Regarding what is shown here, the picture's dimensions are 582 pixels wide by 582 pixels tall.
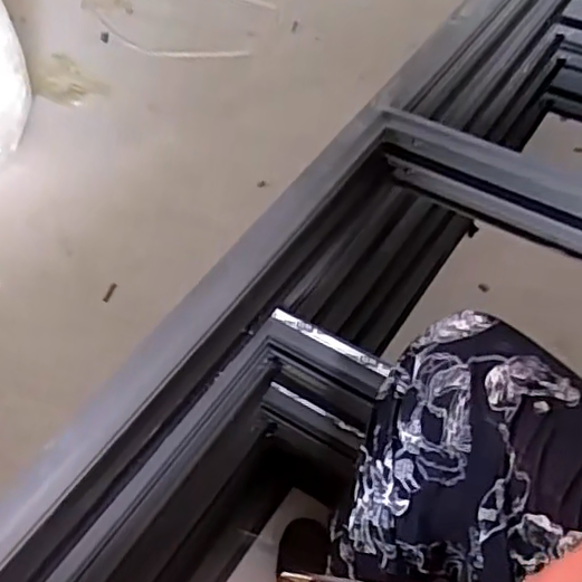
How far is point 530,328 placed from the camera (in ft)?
3.995

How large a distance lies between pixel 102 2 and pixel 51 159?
678 millimetres

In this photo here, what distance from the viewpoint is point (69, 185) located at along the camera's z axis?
4.656ft

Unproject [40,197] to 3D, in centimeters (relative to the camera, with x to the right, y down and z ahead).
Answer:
(-52.8, -19.9, 137.6)

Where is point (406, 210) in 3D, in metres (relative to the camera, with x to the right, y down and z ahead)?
(0.155, -0.109, 0.982)

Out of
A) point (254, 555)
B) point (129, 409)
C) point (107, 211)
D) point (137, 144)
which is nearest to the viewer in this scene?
point (129, 409)

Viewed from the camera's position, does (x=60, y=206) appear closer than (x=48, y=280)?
No

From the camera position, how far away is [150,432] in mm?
660

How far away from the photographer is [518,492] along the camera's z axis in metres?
0.482

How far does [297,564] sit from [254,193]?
0.781 meters

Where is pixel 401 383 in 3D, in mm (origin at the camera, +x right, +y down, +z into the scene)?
(93, 81, 585)

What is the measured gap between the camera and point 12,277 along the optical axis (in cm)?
122.8

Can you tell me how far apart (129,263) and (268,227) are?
1.803 ft

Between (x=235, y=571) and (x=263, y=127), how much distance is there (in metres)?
0.962

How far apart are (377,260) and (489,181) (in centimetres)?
20.0

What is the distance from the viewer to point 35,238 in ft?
4.278

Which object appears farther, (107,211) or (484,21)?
(107,211)

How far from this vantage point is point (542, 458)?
48.1cm

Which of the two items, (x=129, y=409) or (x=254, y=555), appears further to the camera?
(x=254, y=555)

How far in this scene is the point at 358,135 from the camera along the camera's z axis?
905 mm

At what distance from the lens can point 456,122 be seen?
3.828 feet

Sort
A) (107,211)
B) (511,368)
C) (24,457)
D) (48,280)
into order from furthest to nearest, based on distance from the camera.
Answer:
(107,211), (48,280), (24,457), (511,368)

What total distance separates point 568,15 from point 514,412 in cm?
112.7
